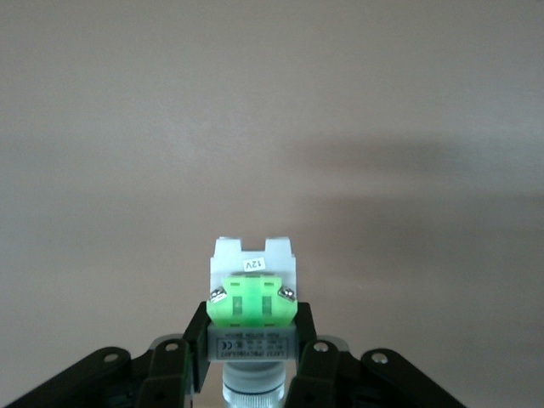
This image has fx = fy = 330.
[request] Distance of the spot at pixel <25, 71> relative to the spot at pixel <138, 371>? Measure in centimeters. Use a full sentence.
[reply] The straight-line distance between the spot at pixel <138, 371> and the spot at pixel <25, 71> is 38.6 cm.
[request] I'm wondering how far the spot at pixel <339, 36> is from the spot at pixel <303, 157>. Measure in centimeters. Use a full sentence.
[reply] A straight line from the spot at pixel <303, 157> to the spot at pixel <339, 36> would be 12.2 cm long.
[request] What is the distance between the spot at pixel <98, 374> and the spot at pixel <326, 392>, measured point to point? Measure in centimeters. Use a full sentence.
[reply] Going straight from the spot at pixel <98, 374> to the spot at pixel <326, 392> covers 6.9 cm.
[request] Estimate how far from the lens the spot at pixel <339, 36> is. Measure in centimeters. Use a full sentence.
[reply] The estimated depth of the spot at pixel <339, 36> from the camera is 31.9 cm.
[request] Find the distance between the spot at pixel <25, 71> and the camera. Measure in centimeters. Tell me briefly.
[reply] The depth of the spot at pixel <25, 71> is 35.2 cm.
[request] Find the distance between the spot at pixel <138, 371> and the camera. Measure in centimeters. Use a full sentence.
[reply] From the lens, the spot at pixel <138, 371> is about 11.0 cm away.
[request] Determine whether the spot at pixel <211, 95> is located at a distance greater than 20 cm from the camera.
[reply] Yep.
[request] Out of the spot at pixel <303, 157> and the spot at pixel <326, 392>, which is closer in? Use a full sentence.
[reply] Comparing the spot at pixel <303, 157> and the spot at pixel <326, 392>, the smaller distance from the camera belongs to the spot at pixel <326, 392>.
